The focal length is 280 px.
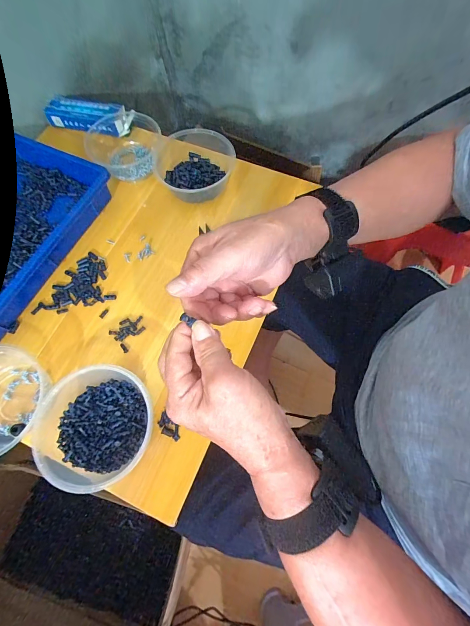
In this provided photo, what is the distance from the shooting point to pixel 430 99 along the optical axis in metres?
0.672

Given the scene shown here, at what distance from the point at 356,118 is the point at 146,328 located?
739mm

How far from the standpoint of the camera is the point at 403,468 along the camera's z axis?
0.814 feet

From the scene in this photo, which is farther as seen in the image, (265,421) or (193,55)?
(193,55)

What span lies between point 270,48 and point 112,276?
618mm

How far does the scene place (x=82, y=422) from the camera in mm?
378

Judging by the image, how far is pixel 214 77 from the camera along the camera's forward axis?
0.753 m

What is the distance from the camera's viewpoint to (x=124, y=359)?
42.7 cm

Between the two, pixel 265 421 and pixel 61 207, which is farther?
pixel 61 207

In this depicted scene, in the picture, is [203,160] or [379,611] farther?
[203,160]

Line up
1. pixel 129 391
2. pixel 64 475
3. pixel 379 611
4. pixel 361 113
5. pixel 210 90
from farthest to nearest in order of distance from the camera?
1. pixel 210 90
2. pixel 361 113
3. pixel 129 391
4. pixel 64 475
5. pixel 379 611

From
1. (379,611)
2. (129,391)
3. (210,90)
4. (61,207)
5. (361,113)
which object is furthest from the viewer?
(210,90)

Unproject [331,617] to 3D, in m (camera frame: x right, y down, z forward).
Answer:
(0.062, 0.194, 0.181)

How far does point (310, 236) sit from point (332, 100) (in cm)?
69.9

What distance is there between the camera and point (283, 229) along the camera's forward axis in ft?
0.784

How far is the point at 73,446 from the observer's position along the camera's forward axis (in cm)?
36.4

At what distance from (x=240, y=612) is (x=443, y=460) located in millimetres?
745

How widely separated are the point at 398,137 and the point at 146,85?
717 millimetres

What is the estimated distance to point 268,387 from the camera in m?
0.880

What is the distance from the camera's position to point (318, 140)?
788 mm

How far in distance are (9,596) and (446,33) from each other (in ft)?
4.936

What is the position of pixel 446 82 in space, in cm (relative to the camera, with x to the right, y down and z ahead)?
(47.1, -51.4, 63.4)

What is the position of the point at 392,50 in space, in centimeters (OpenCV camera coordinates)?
(32.2, -53.8, 58.2)
